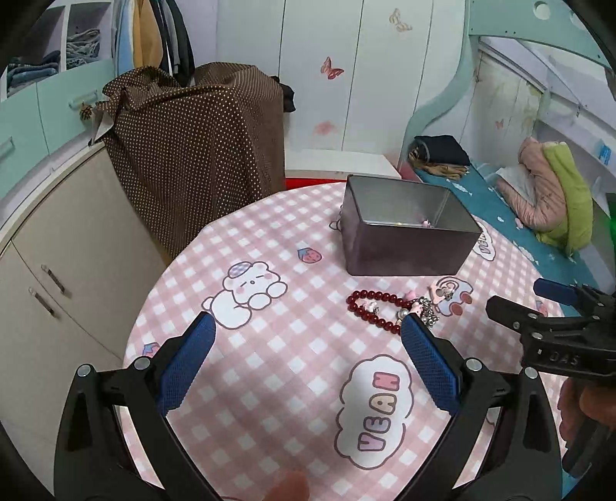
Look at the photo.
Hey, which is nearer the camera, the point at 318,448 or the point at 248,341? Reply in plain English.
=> It's the point at 318,448.
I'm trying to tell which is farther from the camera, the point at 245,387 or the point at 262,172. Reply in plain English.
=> Farther: the point at 262,172
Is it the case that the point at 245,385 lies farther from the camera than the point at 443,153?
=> No
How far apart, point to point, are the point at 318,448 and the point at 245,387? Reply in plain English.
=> 73 millimetres or so.
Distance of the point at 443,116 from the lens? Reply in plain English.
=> Approximately 1114 millimetres.
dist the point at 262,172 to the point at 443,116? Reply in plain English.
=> Best guess: 1202 millimetres.
